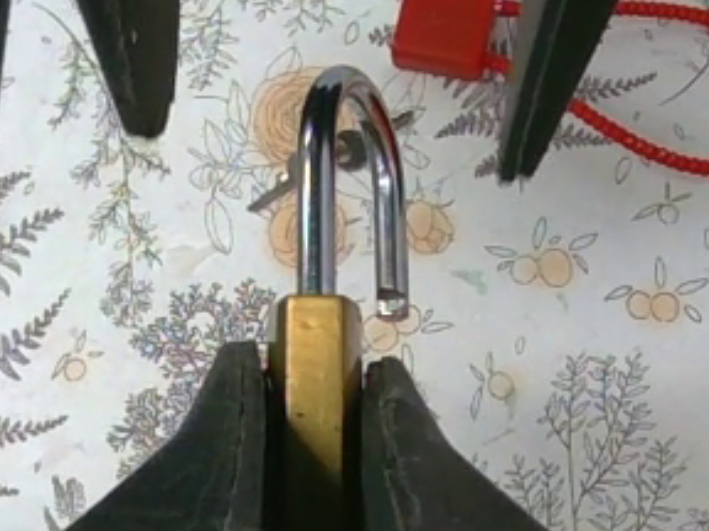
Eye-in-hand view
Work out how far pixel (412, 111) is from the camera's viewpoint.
about 37 centimetres
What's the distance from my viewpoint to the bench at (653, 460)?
about 33 centimetres
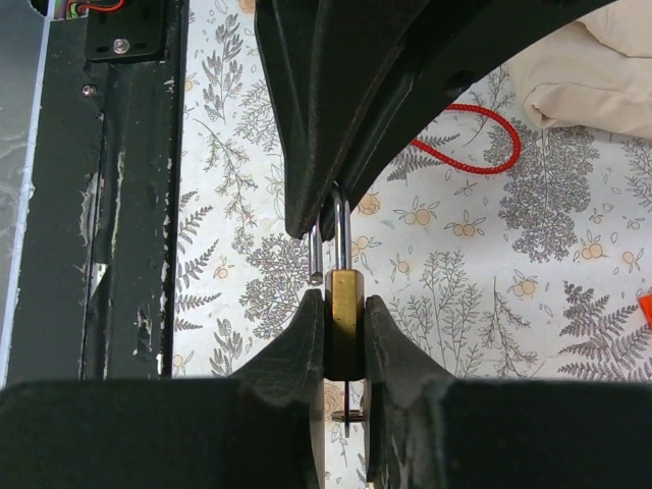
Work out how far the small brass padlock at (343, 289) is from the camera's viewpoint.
about 12 centimetres
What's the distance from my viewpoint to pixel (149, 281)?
about 35 centimetres
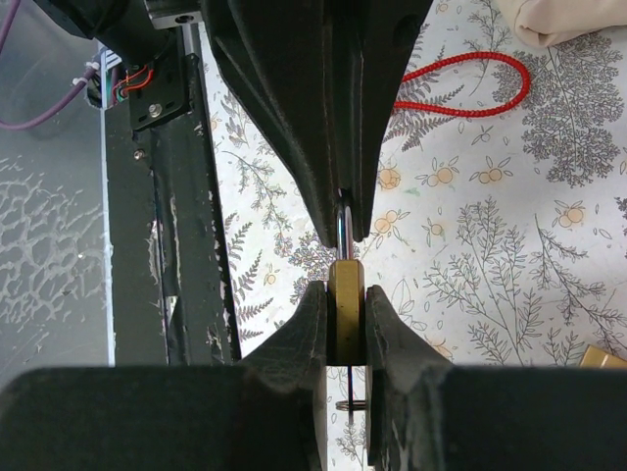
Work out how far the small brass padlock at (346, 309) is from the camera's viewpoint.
about 12 centimetres
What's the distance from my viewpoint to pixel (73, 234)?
about 46 centimetres
